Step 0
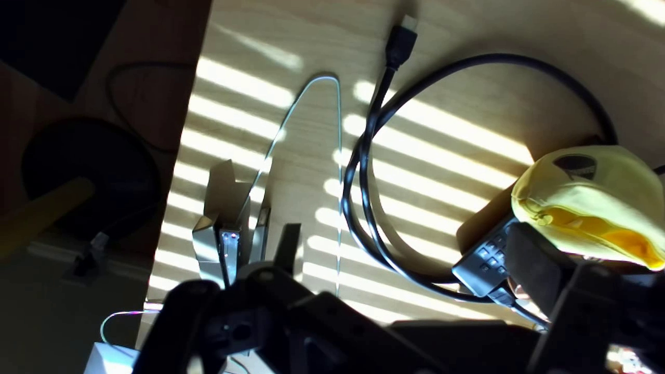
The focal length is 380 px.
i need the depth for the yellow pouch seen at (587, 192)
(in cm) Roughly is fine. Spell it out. Thirty centimetres.
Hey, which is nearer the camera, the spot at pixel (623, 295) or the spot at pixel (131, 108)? The spot at pixel (623, 295).
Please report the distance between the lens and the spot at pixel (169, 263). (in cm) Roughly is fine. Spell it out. Thirty-six centimetres.
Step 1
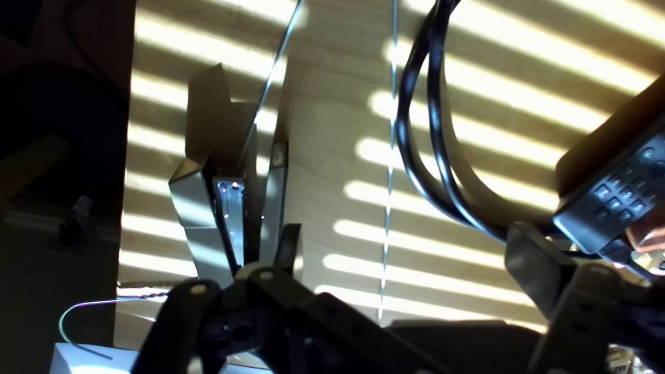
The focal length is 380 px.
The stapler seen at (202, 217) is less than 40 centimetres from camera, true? Yes.
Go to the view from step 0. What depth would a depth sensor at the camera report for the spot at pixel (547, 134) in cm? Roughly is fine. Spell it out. Thirty-four centimetres.
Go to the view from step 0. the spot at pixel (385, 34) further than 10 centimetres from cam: Yes.
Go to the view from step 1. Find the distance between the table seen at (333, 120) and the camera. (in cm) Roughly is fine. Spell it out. Twenty-three centimetres.
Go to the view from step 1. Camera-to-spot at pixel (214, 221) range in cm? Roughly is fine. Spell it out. Twenty-one centimetres.
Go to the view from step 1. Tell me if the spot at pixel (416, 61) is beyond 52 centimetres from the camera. No.
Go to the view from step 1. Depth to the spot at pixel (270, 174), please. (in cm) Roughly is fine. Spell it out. Twenty centimetres.
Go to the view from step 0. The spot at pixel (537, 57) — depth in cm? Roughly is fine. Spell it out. Thirty-two centimetres.
